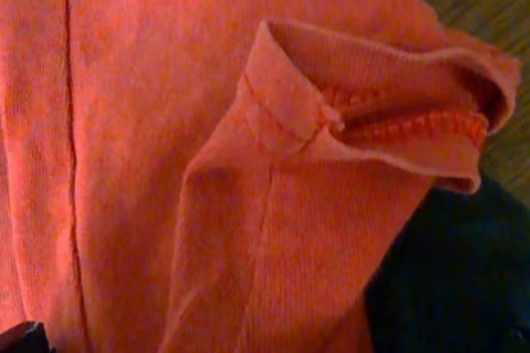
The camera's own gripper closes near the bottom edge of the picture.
Should the arm shift up or down, in the image from its camera, to be aimed at the dark garment at pixel <481, 277>? Answer in a sentence.
To be aimed dead at the dark garment at pixel <481, 277>, I should move in my camera view up.
In the left-right direction, how far is the dark garment at pixel <481, 277> from the fingers? No need to be exact. Answer in a sentence.
The side offset from the fingertips to the dark garment at pixel <481, 277> works out to 4 cm right.
Homework: in the wrist camera image, how far above or below the gripper axis is the red-orange cloth at pixel <129, 161>? No need to be exact. Answer in a sentence.
In the eye-in-hand camera, the up/down gap between the gripper's aim and the red-orange cloth at pixel <129, 161> is 3 cm up.
